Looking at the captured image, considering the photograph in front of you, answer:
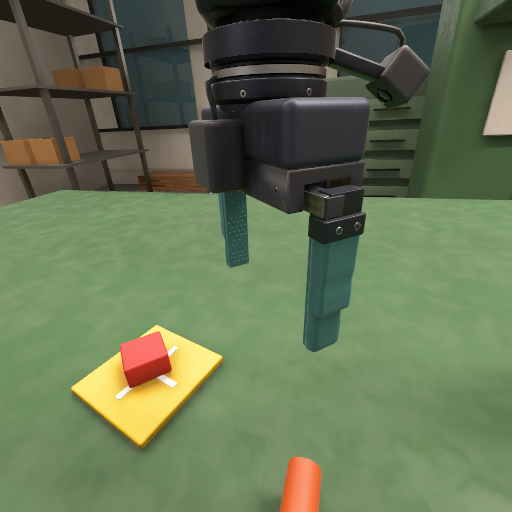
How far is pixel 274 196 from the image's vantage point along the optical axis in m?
0.14

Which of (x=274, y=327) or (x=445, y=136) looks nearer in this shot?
(x=274, y=327)

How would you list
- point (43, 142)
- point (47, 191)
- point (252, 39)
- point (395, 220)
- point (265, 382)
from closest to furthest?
point (252, 39) → point (265, 382) → point (395, 220) → point (43, 142) → point (47, 191)

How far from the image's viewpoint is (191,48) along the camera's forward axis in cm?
445.1

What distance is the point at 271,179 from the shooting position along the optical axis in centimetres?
13.6

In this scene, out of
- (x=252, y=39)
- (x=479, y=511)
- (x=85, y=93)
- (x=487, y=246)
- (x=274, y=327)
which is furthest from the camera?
(x=85, y=93)

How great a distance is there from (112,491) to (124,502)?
0.64 inches

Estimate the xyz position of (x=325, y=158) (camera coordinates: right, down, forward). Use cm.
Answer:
(3.1, -4.4, 12.8)

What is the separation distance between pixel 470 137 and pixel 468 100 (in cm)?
27.7

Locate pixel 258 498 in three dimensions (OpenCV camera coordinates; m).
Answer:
(0.002, 0.203, 0.238)

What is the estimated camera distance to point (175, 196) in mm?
1185

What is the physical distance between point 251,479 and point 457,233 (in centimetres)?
72.0

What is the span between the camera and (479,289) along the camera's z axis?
48.7 cm

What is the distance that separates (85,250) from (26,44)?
3521 millimetres

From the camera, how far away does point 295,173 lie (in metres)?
0.12

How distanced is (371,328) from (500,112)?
2.66 metres

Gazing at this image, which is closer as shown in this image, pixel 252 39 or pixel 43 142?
pixel 252 39

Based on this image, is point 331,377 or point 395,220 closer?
point 331,377

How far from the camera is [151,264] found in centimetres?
63.5

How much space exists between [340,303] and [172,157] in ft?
18.92

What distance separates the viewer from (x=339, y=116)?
123 mm

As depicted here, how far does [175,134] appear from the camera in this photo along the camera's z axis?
514.0 centimetres

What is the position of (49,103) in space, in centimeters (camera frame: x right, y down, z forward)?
(-224.7, -166.0, 308.9)
